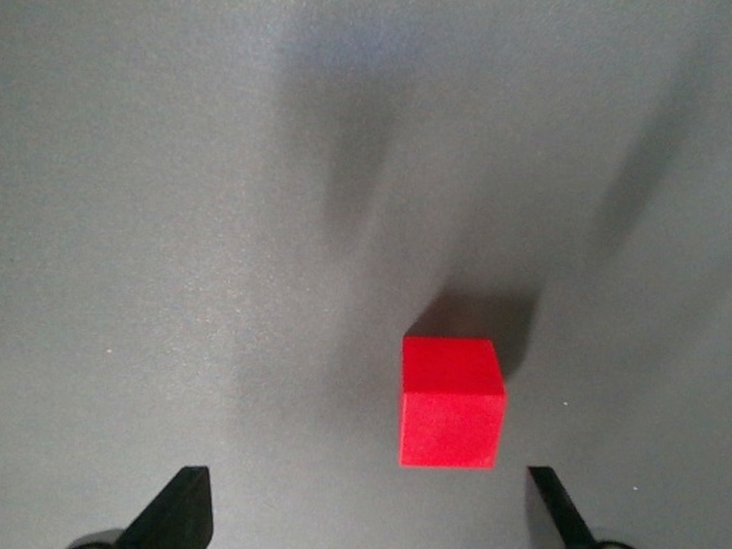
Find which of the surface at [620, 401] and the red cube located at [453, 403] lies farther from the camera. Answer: the surface at [620, 401]
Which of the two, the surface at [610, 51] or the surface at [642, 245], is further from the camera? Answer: the surface at [642, 245]
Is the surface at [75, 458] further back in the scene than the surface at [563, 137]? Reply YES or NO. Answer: YES
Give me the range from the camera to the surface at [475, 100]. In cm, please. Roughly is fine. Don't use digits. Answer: seventeen centimetres
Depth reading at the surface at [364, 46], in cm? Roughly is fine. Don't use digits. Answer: sixteen centimetres
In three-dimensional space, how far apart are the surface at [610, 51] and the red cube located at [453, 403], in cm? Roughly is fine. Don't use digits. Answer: twelve centimetres
